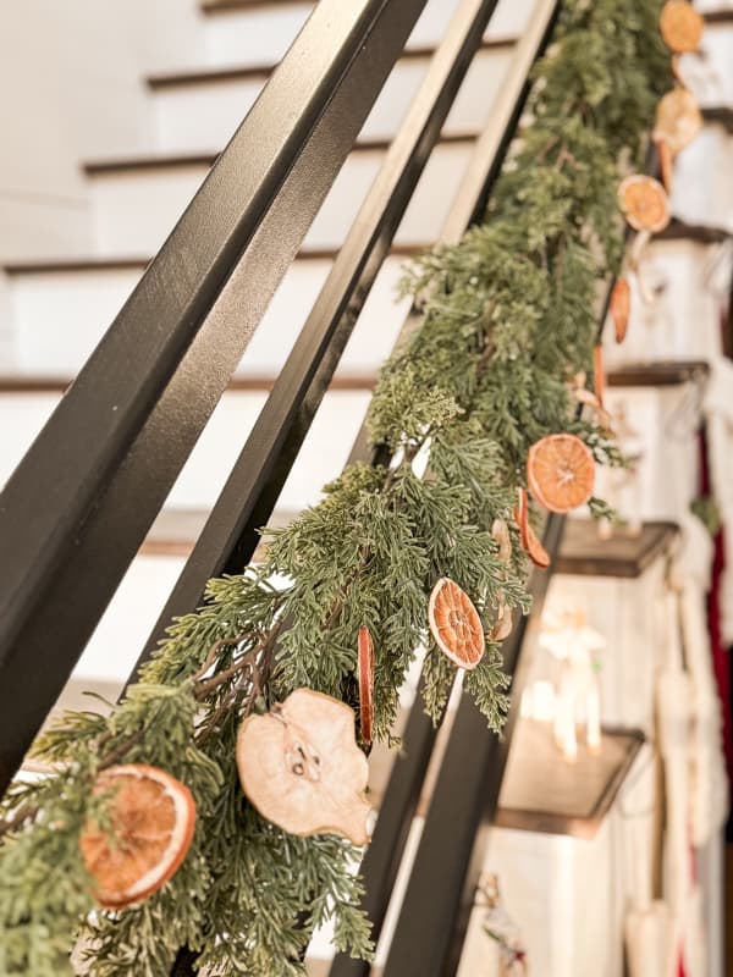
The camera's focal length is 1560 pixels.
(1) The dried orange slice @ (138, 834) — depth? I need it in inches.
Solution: 29 in
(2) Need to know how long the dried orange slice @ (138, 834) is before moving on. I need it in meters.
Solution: 0.07 m
